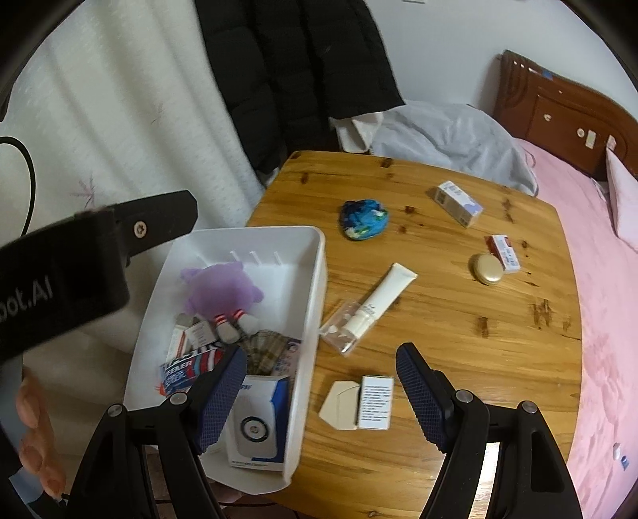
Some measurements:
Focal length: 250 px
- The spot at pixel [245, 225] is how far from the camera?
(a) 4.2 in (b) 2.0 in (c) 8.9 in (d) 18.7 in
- d
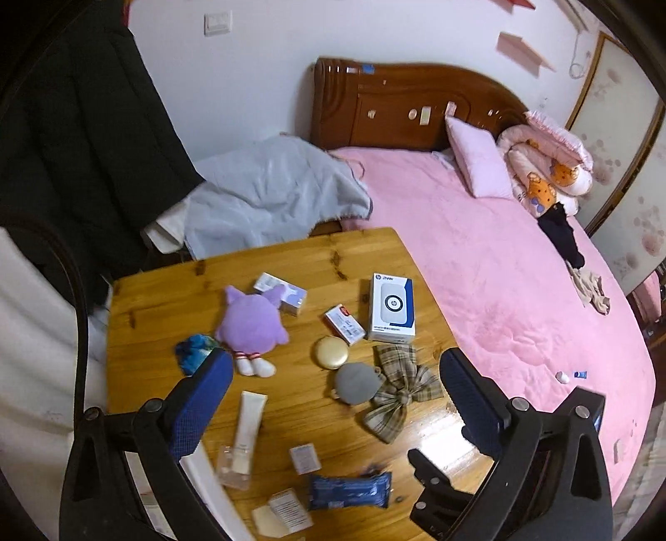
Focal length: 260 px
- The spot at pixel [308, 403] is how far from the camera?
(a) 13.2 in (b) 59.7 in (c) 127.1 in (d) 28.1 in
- a
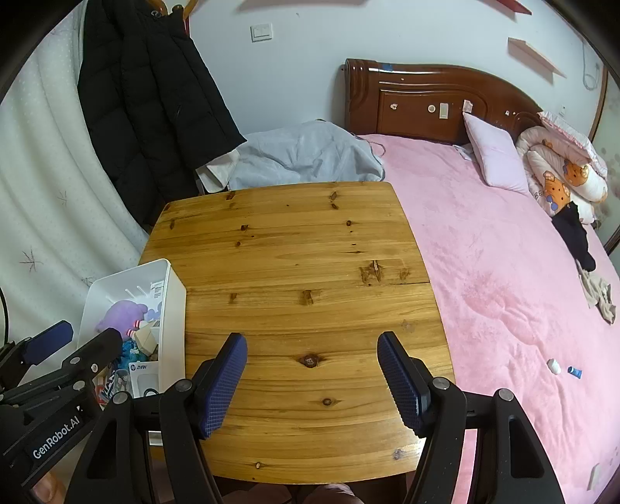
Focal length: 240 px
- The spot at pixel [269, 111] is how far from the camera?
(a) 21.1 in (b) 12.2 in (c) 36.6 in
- c
